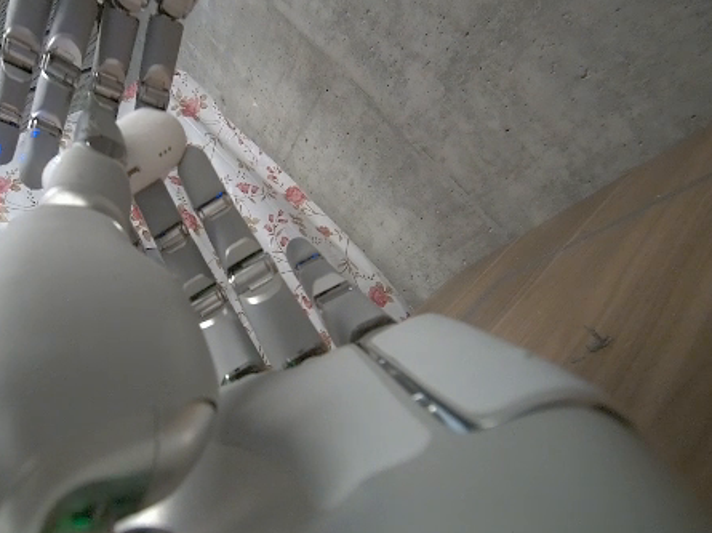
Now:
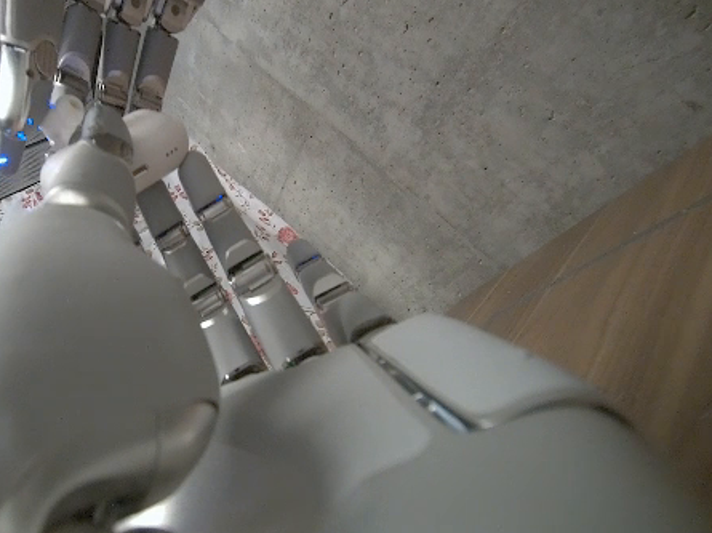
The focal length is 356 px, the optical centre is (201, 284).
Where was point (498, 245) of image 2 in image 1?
[510, 213]
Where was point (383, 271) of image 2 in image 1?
[389, 236]
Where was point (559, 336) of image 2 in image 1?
[567, 295]
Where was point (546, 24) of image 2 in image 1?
out of view
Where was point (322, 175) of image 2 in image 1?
[335, 133]
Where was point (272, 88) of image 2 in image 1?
[290, 35]
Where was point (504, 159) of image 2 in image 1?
[528, 120]
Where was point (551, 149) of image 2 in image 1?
[579, 111]
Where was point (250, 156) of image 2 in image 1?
[261, 110]
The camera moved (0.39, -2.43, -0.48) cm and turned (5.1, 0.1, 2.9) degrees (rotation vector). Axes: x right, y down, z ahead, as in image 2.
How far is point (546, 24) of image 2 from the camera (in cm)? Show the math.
Same point in image 1: out of view, so can't triangulate
Depth ≈ 51.1 cm
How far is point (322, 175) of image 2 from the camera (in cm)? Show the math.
Same point in image 1: (335, 133)
Lens distortion: small, but non-square pixels can throw off triangulation
Depth ≈ 94.2 cm
